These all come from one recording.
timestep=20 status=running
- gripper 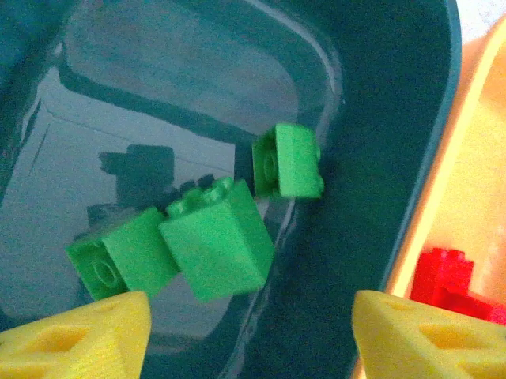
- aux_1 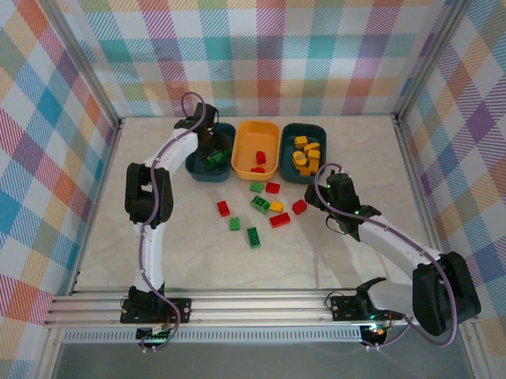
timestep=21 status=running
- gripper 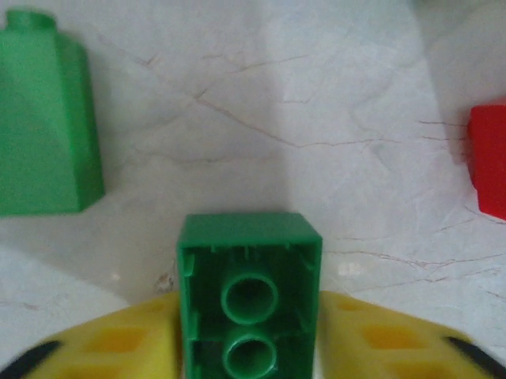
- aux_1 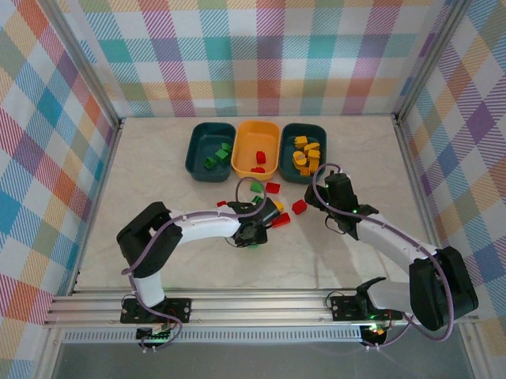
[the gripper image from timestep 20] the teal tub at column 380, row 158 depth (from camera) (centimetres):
14
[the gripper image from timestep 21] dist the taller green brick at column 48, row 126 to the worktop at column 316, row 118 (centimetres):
6
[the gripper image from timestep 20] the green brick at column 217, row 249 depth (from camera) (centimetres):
12
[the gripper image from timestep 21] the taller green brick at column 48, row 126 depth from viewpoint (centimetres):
6
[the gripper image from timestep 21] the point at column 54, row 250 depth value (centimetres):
9
